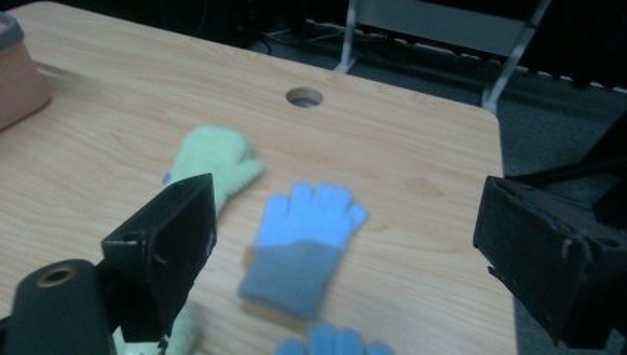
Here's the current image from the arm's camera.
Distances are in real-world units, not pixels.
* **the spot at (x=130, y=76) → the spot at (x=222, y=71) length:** 121 millimetres
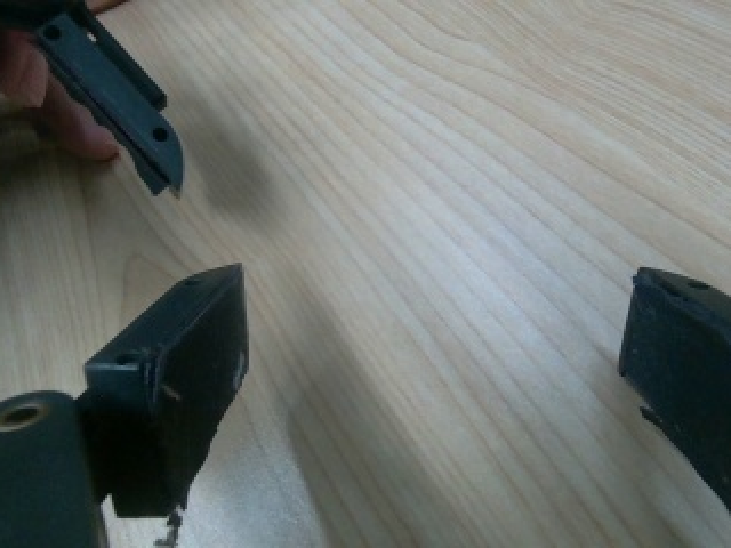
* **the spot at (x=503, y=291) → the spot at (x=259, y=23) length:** 151 millimetres
